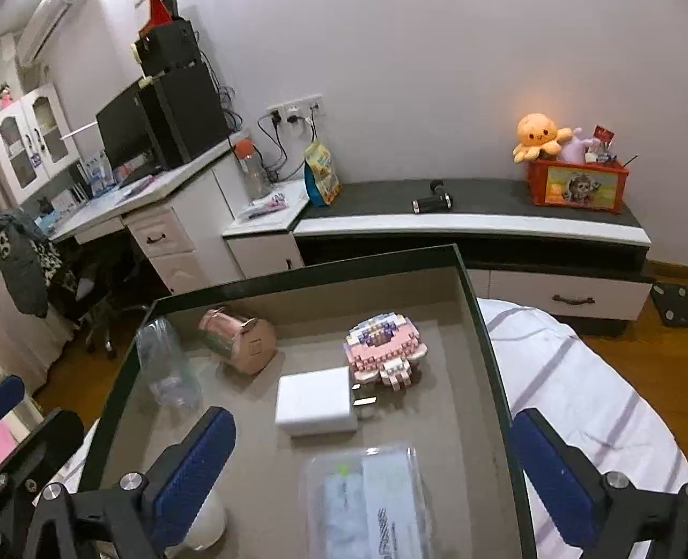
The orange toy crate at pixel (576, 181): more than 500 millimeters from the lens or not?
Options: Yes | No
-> Yes
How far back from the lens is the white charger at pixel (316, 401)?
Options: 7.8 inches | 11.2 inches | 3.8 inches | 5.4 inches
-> 7.8 inches
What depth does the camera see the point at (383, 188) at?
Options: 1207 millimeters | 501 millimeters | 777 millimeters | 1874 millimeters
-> 1207 millimeters
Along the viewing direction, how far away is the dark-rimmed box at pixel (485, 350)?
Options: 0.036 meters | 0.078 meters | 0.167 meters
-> 0.167 meters
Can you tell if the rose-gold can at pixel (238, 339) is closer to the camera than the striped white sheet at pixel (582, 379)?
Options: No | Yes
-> No
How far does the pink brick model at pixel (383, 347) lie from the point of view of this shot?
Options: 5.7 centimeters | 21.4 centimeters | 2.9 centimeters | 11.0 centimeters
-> 21.4 centimeters
